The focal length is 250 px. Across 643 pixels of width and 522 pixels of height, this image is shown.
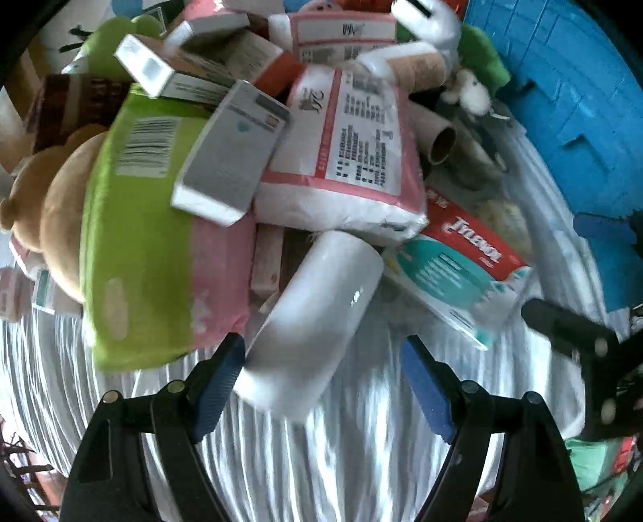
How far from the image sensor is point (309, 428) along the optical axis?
0.455 feet

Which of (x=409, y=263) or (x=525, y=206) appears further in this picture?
(x=525, y=206)

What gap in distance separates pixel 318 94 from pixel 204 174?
0.09 meters

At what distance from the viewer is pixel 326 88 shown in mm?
127

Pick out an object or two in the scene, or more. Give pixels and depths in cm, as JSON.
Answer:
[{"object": "green-pink pack", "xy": [141, 241], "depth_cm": 8.5}, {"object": "white cylinder", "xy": [314, 321], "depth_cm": 10.8}]

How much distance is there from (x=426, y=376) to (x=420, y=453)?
110 millimetres

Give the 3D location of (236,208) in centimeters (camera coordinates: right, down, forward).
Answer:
(-3.6, -2.5, 9.9)

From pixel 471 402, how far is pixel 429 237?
0.11m

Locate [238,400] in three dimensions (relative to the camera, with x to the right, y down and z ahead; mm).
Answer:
(-55, 90, 144)

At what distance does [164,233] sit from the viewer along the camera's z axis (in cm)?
9.1

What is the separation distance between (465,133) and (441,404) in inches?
9.43

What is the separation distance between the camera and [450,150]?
183 mm

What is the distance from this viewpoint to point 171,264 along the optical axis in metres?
0.09

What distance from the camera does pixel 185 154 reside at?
9.7cm

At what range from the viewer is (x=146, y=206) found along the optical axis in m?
0.09

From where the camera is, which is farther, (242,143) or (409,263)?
(409,263)

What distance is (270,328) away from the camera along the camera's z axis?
110 millimetres

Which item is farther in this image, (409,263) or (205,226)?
(409,263)
